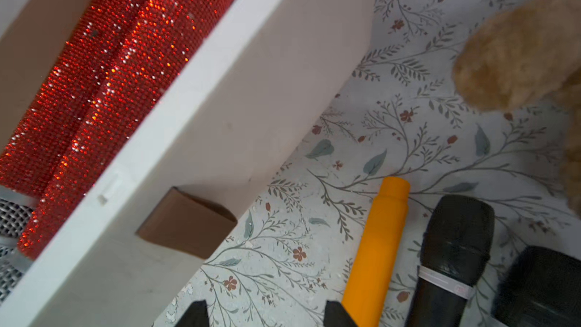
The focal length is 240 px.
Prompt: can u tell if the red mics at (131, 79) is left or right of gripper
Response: left

